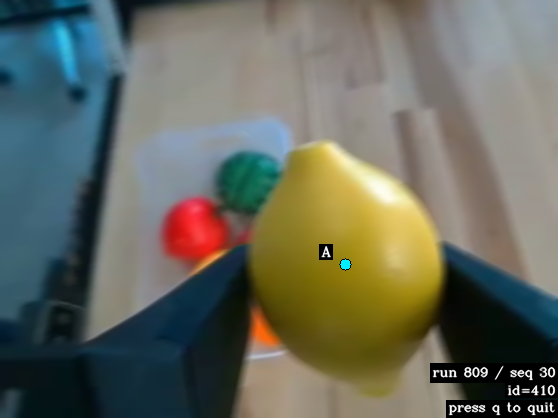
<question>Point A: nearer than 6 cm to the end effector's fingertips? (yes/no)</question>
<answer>Yes.</answer>
